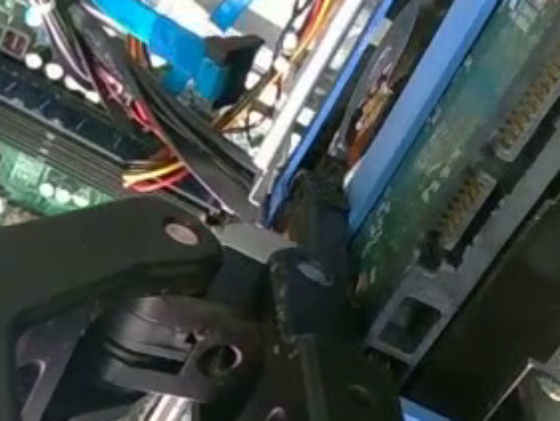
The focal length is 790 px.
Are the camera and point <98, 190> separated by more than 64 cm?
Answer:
no
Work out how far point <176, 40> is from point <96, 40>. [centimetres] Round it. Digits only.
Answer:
12
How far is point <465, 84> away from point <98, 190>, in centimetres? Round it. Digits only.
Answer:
28
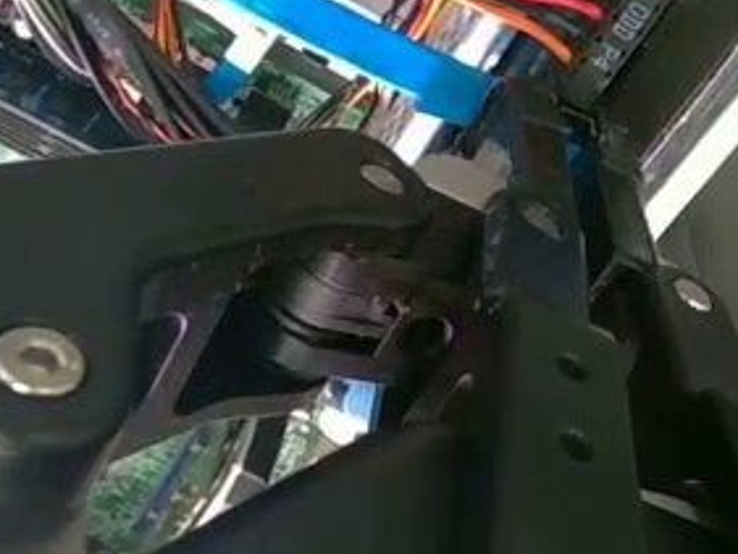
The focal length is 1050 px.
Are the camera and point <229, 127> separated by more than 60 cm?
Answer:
no
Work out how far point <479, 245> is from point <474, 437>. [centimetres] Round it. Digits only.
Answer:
4
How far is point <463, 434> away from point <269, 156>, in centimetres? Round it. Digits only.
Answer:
3
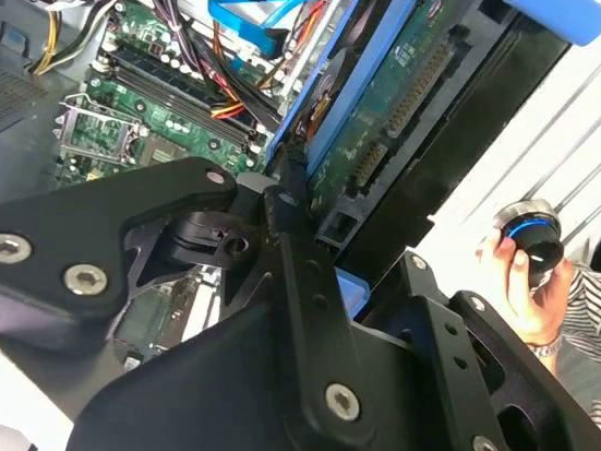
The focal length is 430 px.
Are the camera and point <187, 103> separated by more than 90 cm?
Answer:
no
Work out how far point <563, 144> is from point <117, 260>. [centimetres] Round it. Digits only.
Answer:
47
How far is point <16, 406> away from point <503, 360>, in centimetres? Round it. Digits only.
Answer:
10
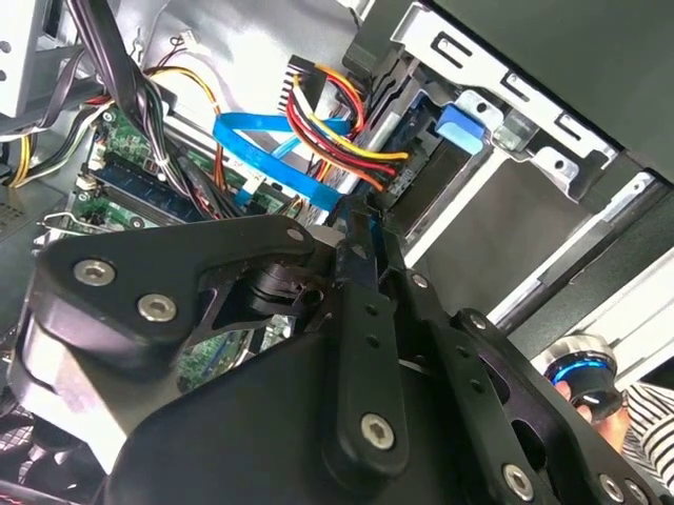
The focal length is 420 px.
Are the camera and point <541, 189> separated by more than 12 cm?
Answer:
yes
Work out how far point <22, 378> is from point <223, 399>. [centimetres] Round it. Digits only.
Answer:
4
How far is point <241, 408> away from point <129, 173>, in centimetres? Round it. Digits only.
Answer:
28
